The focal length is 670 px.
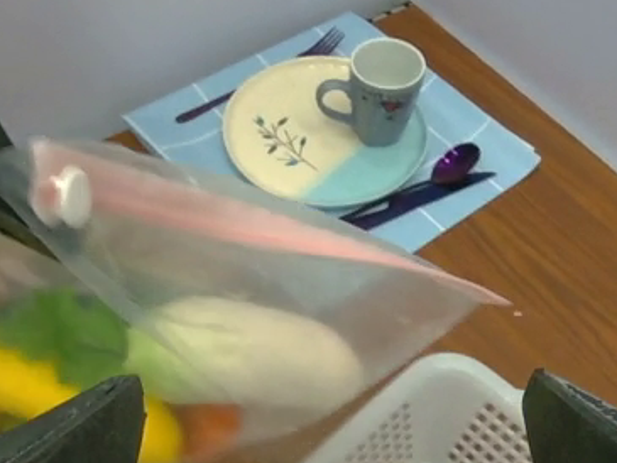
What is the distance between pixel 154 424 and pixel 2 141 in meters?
0.16

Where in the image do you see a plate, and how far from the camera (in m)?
(291, 127), 0.693 m

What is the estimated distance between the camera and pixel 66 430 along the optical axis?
0.348 ft

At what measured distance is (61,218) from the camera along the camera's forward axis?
0.22 metres

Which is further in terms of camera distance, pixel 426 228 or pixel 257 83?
pixel 257 83

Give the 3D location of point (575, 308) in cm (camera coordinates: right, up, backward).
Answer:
(23.9, -6.8, -58.0)

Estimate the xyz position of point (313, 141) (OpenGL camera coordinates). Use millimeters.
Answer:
(6, 89, -682)

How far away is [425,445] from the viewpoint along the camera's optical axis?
19.19 inches

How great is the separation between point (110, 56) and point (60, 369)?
45.3 centimetres

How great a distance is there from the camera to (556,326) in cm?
56.8

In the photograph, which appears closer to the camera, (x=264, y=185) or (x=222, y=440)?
(x=222, y=440)

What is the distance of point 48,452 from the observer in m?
0.10

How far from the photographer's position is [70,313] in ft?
0.97

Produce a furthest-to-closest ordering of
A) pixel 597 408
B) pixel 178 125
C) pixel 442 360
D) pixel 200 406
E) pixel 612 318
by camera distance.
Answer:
pixel 178 125
pixel 612 318
pixel 442 360
pixel 200 406
pixel 597 408

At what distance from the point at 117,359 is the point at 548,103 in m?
0.59

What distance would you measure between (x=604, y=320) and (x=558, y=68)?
0.923 ft

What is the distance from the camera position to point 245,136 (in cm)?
68.3

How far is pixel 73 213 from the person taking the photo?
0.23 m
